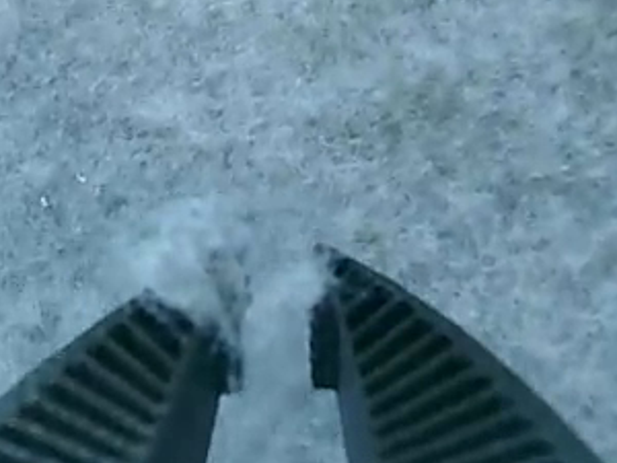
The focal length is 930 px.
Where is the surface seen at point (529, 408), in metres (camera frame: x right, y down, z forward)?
(0.023, 0.018, 0.101)

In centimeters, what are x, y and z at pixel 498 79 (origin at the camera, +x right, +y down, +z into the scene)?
(3.0, -2.4, 14.8)

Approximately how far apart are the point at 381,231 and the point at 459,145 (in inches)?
0.74

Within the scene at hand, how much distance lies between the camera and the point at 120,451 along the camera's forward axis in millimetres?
98

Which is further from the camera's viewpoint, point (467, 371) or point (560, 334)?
point (560, 334)

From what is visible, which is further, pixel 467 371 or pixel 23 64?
pixel 23 64

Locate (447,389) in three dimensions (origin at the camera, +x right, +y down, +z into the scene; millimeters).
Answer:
(15, 17, 106)

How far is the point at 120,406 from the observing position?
0.347ft

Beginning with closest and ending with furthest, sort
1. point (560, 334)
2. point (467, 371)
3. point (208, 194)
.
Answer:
point (467, 371) → point (560, 334) → point (208, 194)

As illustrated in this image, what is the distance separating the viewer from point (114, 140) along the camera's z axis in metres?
0.17

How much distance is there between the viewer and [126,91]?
0.17 m

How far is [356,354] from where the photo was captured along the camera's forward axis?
0.11 metres

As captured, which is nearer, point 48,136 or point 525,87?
point 525,87

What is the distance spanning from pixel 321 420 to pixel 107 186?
57mm

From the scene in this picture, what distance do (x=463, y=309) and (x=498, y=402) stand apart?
0.148 feet

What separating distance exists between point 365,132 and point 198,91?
0.106ft

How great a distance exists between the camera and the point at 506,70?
0.484ft

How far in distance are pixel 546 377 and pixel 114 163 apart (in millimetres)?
83

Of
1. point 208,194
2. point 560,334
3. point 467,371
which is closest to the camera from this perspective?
point 467,371

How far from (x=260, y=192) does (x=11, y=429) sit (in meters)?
0.07

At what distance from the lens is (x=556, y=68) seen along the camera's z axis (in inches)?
5.72

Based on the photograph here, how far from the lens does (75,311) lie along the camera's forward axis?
16.8cm

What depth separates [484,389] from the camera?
0.10 m
